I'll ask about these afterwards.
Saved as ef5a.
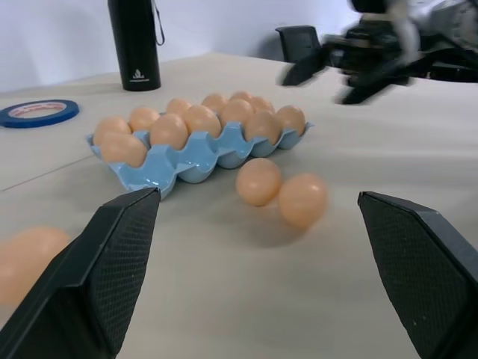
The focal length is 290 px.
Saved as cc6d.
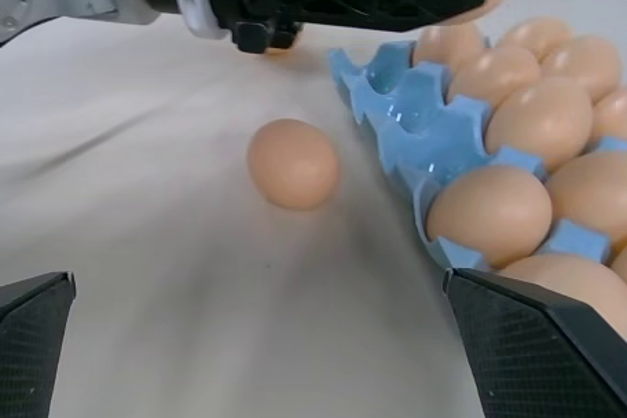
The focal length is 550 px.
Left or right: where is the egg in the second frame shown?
right
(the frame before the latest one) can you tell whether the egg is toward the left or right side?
left
